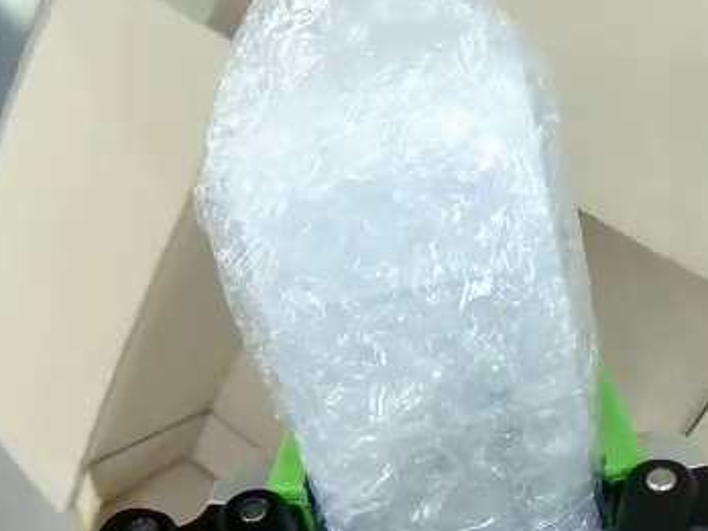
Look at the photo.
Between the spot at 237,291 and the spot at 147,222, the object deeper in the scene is the spot at 147,222.
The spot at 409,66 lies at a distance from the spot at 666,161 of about 14.5cm.
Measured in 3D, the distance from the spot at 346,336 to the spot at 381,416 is 1.4cm.
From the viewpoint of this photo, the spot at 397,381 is 10.8cm away.
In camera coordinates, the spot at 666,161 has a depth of 21.0cm.
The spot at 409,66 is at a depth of 9.5cm.
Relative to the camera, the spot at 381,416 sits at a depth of 11.0cm.
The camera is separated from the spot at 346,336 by 10.7cm.
